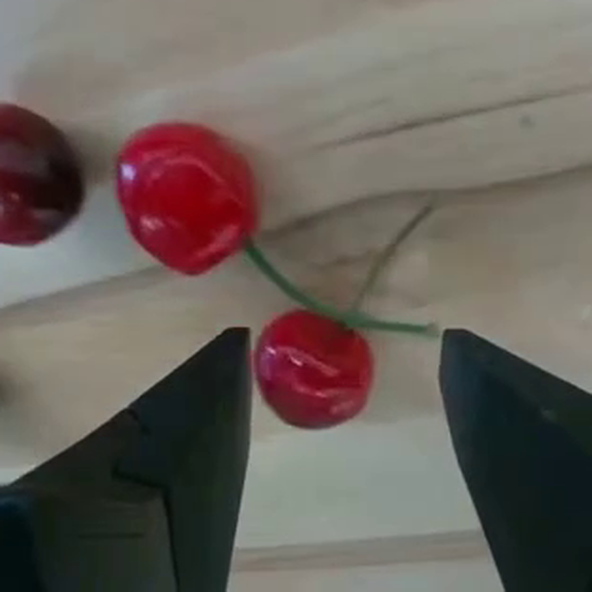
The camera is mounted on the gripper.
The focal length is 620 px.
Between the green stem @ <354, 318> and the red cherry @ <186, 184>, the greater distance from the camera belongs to the green stem.
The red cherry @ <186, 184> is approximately 25 millimetres in width.
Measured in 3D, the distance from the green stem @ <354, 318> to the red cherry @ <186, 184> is 51 millimetres.
